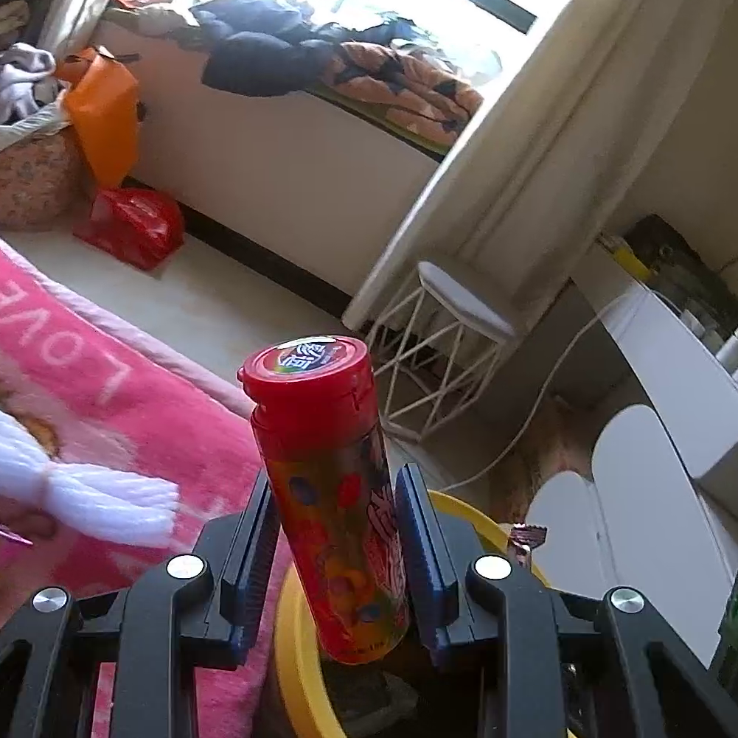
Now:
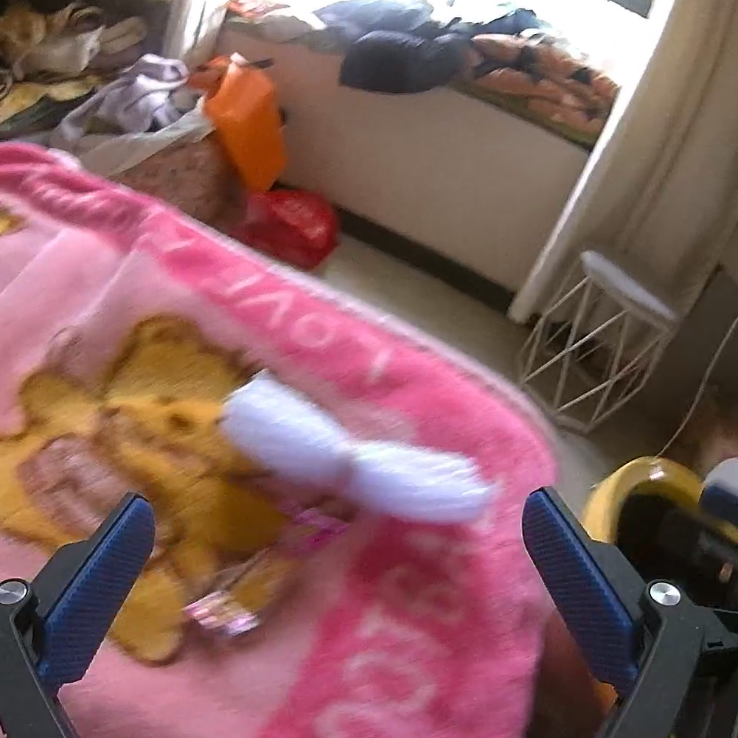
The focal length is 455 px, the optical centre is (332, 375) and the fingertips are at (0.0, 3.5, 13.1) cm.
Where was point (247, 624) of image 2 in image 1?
out of view
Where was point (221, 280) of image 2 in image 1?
out of view
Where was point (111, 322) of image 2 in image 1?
out of view
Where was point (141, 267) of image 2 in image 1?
out of view
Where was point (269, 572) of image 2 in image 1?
out of view
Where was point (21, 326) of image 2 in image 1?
out of view
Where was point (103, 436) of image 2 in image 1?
out of view
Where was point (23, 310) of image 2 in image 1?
out of view
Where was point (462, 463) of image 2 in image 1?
[164, 487]
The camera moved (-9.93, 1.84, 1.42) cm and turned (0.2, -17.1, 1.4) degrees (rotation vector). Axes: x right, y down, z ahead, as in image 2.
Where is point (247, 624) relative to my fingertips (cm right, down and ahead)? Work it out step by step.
Match in image 1: out of view, so can't triangulate
Estimated depth ≈ 17.8 cm
Right of the camera ≈ -3.7 cm
Down from the camera ≈ 11.1 cm
From the fingertips = (right, down, depth) − fingertips = (-3.7, 11.1, 17.8) − (0.0, 3.5, 13.1) = (-3.7, 7.6, 4.7) cm
Between the fingers? no
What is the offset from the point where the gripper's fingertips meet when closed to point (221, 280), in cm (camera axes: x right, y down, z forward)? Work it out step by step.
Match in image 1: out of view, so can't triangulate
Estimated depth ≈ 34.3 cm
Right of the camera ≈ -8.6 cm
Down from the camera ≈ -7.4 cm
From the fingertips = (right, down, depth) − fingertips = (-8.6, -7.4, 34.3) − (0.0, 3.5, 13.1) = (-8.6, -10.9, 21.2) cm
Between the fingers? no
